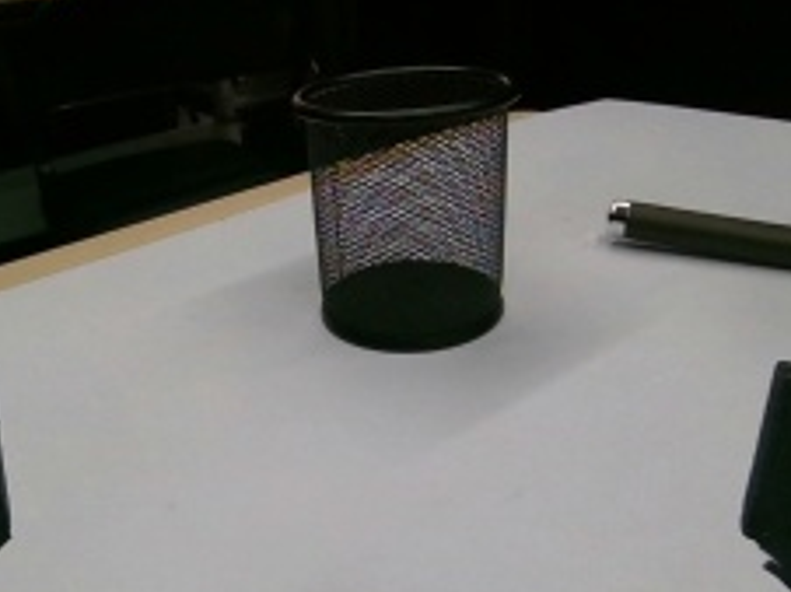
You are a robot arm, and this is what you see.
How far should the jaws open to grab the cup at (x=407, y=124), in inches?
3.0 inches

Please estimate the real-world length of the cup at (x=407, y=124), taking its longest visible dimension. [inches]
4.7 inches

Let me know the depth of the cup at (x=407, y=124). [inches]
10.7 inches

